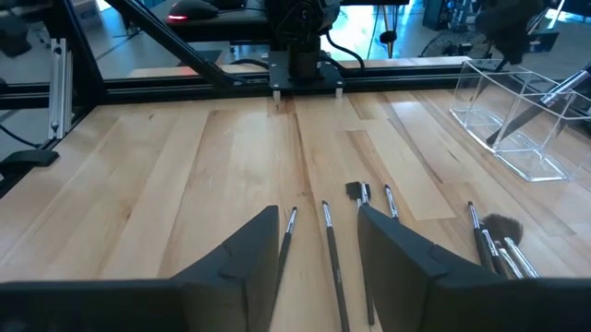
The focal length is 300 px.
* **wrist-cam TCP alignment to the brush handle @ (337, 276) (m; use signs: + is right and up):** 0.025, -0.109
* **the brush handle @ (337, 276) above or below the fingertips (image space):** below
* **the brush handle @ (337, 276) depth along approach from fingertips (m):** 0.097
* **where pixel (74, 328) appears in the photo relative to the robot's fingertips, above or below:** below
